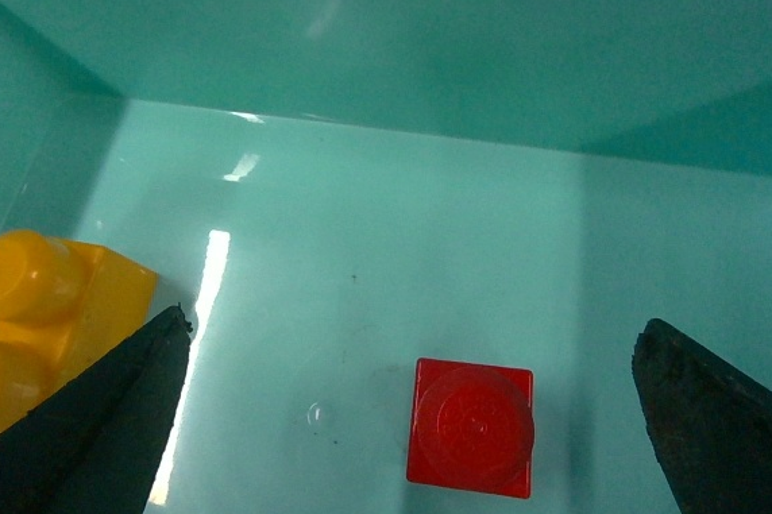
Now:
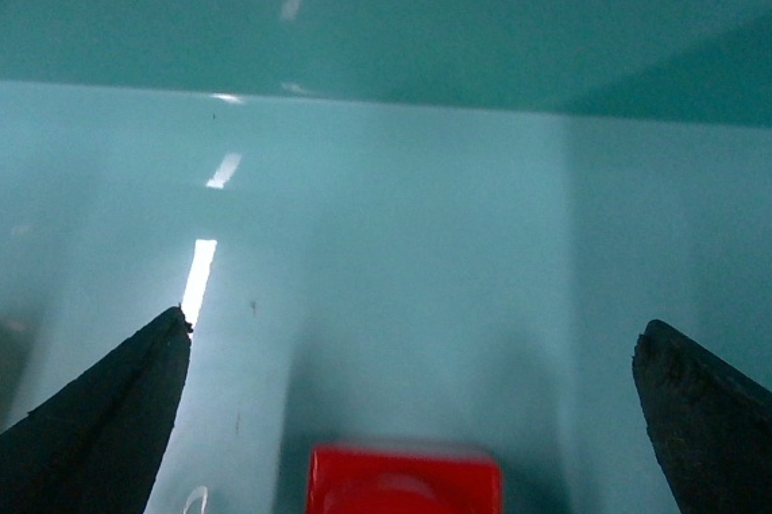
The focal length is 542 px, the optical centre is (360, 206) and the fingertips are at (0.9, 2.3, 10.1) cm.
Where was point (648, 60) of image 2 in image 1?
[650, 113]
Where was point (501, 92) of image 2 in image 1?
[517, 131]
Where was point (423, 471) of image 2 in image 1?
[487, 372]
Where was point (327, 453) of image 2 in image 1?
[426, 361]
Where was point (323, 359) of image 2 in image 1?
[402, 316]
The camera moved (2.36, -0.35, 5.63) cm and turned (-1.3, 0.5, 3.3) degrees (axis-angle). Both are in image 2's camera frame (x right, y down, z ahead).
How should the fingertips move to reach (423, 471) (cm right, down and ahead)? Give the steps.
Match in image 1: (487, 372)
Lens distortion: small
With the camera's turn undone = (487, 372) rotated by (1.3, -0.5, -3.3) degrees = (490, 351)
Shift in y = 351 - 471 = -120 px
Pixels from centre = 351 - 206 = 145 px
Depth = (focal length · move down - pixels from centre · move ahead) / shift = (542 · (-0.35) - 145 · 5.63) / (-120) = (-189.7 - 816.35) / (-120) = -1006.05 / (-120) = 8.4 cm
Right of the camera = (x - centre x) · depth / focal length = (423 - 360) · 8.4 / 542 = 1.0 cm
Down from the camera = (y - centre y) · depth / focal length = (471 - 206) · 8.4 / 542 = 4.1 cm
From the fingertips = (right, down, depth) - fingertips = (1.0, 4.1, 8.4) - (0.9, 2.3, 10.1) = (0.1, 1.8, -1.7) cm
If I closed now, would that point be between the fingertips? yes
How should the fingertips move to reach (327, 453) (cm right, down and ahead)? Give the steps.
Match in image 1: (426, 361)
Lens distortion: small
With the camera's turn undone = (426, 361) rotated by (1.3, -0.5, -3.3) degrees = (429, 344)
Shift in y = 344 - 453 = -109 px
Pixels from centre = 344 - 206 = 138 px
Depth = (focal length · move down - pixels from centre · move ahead) / shift = (542 · (-0.35) - 138 · 5.63) / (-109) = (-189.7 - 776.94) / (-109) = -966.64 / (-109) = 8.9 cm
Right of the camera = (x - centre x) · depth / focal length = (327 - 360) · 8.9 / 542 = -0.5 cm
Down from the camera = (y - centre y) · depth / focal length = (453 - 206) · 8.9 / 542 = 4.1 cm
From the fingertips = (right, down, depth) - fingertips = (-0.5, 4.1, 8.9) - (0.9, 2.3, 10.1) = (-1.4, 1.8, -1.2) cm
If I closed now, would that point be between the fingertips? yes
